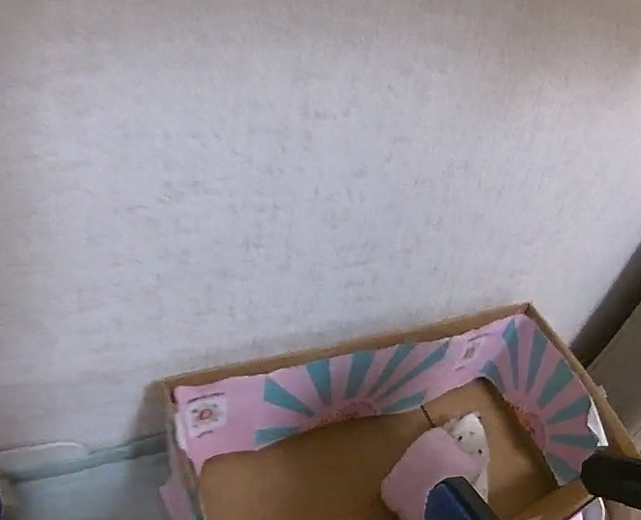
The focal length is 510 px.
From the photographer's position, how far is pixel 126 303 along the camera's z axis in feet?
0.762

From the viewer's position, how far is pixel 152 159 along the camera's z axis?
193 mm

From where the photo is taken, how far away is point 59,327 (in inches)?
8.85

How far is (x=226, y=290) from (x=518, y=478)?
26.7 centimetres

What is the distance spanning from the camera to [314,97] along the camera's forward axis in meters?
0.203

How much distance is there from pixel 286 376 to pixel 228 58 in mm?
176

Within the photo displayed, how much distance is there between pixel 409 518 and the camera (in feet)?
0.908

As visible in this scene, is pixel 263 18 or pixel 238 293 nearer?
pixel 263 18

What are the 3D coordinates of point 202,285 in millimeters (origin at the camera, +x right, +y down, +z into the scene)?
(-58, 12, 243)

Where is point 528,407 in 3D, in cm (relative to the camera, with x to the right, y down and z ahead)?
(18.0, 11.3, 38.7)

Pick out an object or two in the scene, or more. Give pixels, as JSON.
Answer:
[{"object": "white patterned sock", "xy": [469, 436]}, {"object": "fluffy pink roll", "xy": [416, 481]}]

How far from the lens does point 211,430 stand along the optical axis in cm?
27.3

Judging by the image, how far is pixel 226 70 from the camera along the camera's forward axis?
0.182 metres

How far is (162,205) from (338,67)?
9.5 centimetres

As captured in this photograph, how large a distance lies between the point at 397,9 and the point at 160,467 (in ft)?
0.934

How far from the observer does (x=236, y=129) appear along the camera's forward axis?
199mm

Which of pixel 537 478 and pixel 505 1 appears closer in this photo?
pixel 505 1

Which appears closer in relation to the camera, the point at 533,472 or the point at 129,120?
the point at 129,120
